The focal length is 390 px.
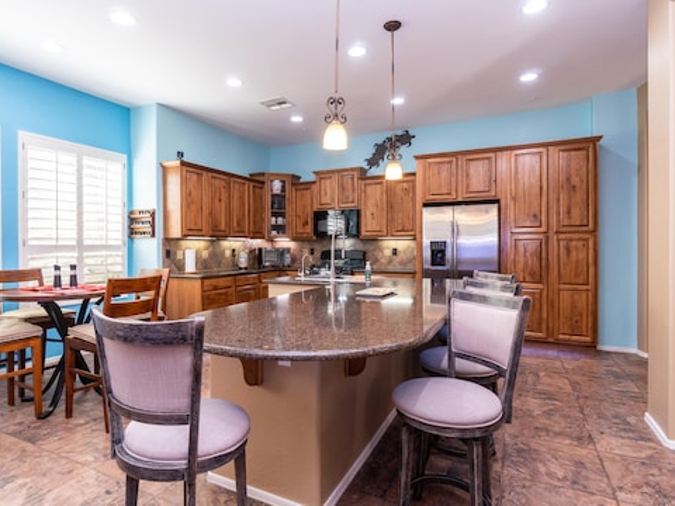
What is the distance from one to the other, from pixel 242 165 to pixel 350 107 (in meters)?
2.26

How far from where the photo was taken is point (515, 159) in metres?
4.90

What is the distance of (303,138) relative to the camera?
6441 mm

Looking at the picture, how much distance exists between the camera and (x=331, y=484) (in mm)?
1810

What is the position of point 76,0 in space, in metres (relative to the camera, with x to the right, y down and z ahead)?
(-1.85, -1.79, 2.67)

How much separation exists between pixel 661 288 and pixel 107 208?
5.29m

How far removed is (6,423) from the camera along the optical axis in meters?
2.61

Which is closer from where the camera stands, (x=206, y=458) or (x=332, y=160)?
(x=206, y=458)

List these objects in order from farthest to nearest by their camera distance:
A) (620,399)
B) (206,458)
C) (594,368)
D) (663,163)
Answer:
(594,368)
(620,399)
(663,163)
(206,458)

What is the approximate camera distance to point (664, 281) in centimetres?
254

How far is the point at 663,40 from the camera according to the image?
2554 millimetres

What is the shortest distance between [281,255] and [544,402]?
15.3 feet

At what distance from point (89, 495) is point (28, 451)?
736 mm

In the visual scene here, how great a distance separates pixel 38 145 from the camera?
3.87m

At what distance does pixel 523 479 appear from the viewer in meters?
2.09

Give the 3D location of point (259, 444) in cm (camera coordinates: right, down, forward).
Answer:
(-37, 90, 179)

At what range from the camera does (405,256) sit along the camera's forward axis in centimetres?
617

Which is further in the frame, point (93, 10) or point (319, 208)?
point (319, 208)

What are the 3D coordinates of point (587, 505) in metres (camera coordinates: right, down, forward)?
(1.18, 1.19, 1.89)

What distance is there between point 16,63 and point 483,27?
169 inches

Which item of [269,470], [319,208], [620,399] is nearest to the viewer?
[269,470]

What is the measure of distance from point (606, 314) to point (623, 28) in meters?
3.15

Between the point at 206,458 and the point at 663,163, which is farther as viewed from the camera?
the point at 663,163
